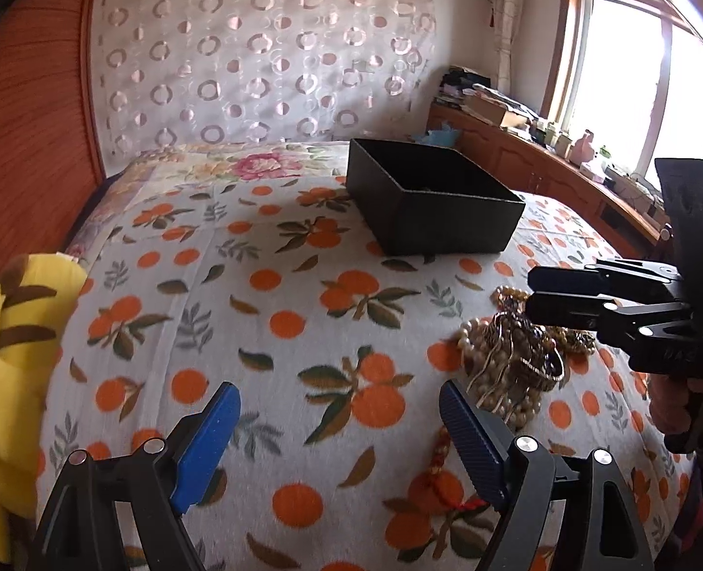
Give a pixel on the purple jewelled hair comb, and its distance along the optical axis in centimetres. No purple jewelled hair comb in this image
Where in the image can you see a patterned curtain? (264,64)
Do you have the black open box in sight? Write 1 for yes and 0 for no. 1
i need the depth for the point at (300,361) ~15.2cm
